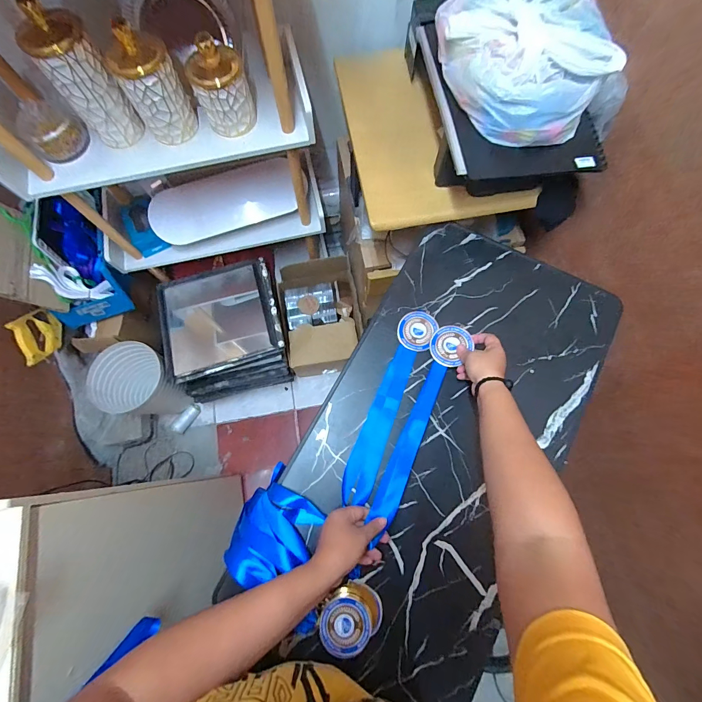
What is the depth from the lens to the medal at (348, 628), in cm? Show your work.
Edges: (344, 597), (344, 659)
True span across the line of sight: about 8.9 cm
Span in pixels = 659 - 597 = 62 px
Focal length: about 350 px
Depth = focal length * true span / span in pixels = 350 * 8.9 / 62 = 50.2 cm
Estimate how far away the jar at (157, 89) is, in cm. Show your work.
Edges: (112, 19), (189, 140)
True span across the line of sight: about 26.6 cm
Span in pixels = sqrt((189 - 112)^2 + (140 - 19)^2) = 143 px
Depth = focal length * true span / span in pixels = 350 * 26.6 / 143 = 65.1 cm
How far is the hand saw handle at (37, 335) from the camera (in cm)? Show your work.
Edges: (26, 313), (50, 356)
True span across the line of sight: about 13.2 cm
Span in pixels = sqrt((50 - 26)^2 + (356 - 313)^2) = 49 px
Depth = focal length * true span / span in pixels = 350 * 13.2 / 49 = 94.3 cm
